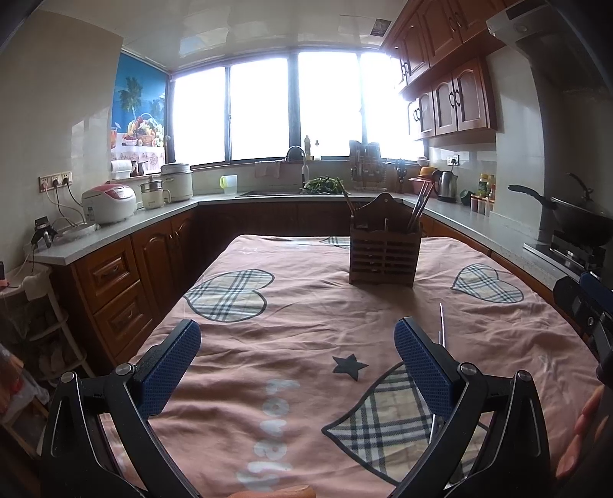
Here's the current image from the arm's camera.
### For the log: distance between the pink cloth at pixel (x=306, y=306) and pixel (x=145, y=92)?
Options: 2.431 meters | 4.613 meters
2.431 meters

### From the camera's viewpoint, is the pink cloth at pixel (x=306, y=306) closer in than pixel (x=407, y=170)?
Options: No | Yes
Yes

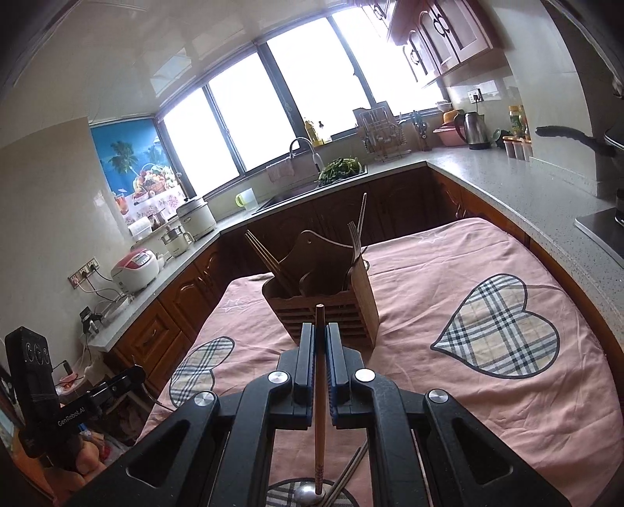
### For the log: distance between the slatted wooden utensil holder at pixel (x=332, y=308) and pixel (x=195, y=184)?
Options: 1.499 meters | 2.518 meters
2.518 meters

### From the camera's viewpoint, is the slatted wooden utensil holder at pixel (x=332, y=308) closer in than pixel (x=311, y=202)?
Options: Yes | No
Yes

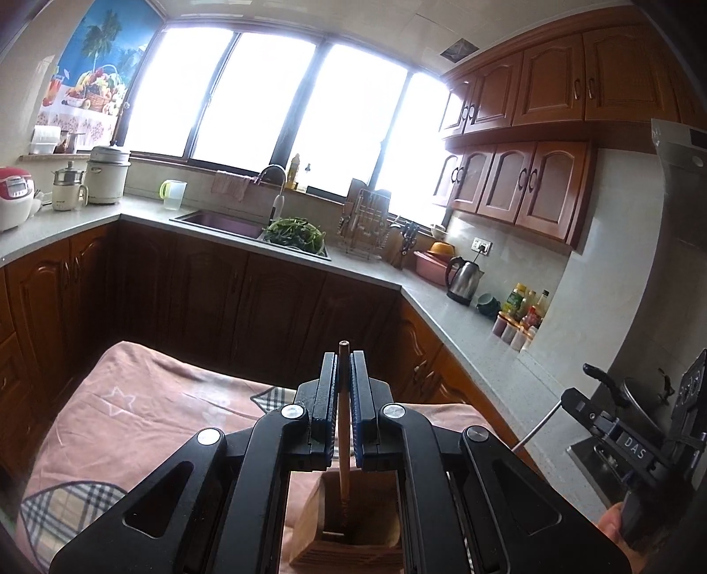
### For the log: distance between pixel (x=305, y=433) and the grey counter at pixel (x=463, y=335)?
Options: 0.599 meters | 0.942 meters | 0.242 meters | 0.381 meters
0.942 meters

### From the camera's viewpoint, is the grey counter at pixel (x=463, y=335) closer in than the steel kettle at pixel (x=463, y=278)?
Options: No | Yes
Yes

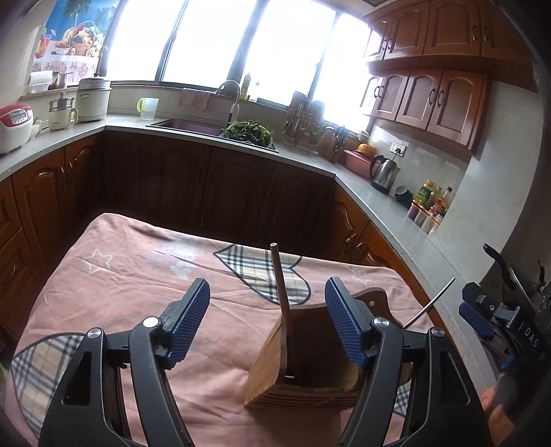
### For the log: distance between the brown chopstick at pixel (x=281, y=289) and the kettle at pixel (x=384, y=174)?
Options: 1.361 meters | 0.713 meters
1.361 meters

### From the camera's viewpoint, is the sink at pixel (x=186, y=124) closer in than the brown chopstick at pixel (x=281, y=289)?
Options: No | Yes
No

